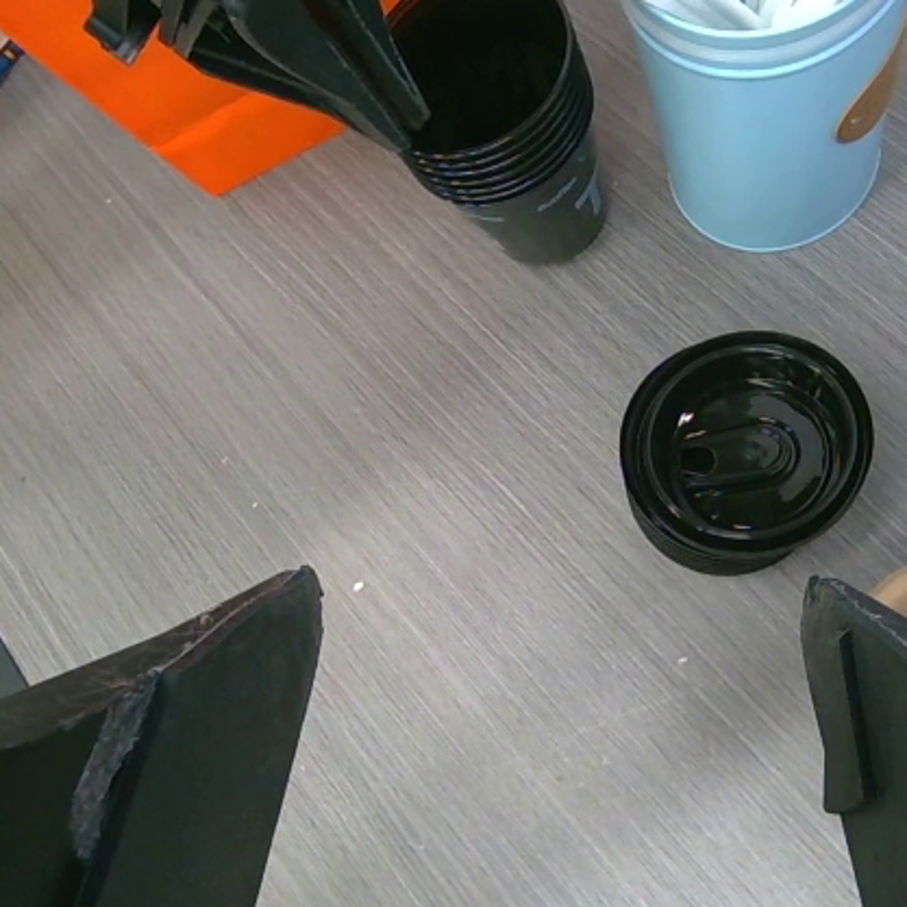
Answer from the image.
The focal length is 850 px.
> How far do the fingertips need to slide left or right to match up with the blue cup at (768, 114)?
Right by 7.6 cm
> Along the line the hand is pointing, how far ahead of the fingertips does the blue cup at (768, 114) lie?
Roughly 23.4 cm
